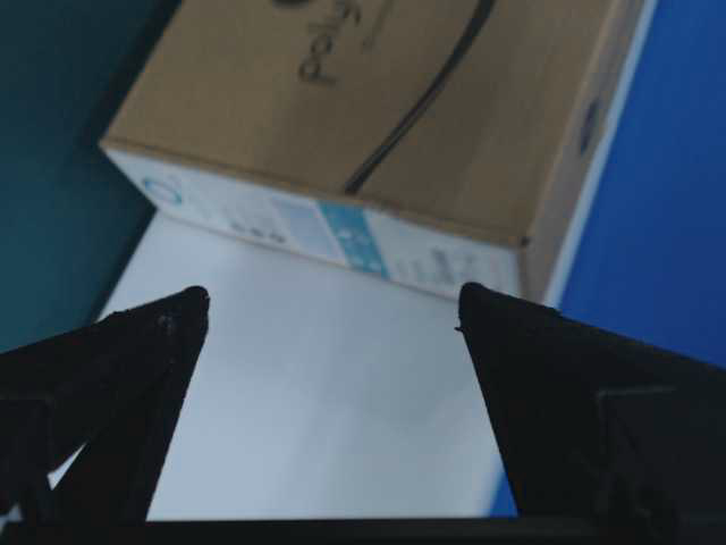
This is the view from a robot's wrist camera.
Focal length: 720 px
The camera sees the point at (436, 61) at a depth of twenty-nine centimetres.
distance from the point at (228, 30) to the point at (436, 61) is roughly ten centimetres
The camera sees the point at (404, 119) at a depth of twenty-nine centimetres.
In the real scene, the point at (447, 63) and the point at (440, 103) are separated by two centimetres, point to point.
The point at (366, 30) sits thirty-one centimetres from the camera.
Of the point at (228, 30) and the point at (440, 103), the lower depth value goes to the point at (440, 103).
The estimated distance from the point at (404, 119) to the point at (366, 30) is five centimetres.
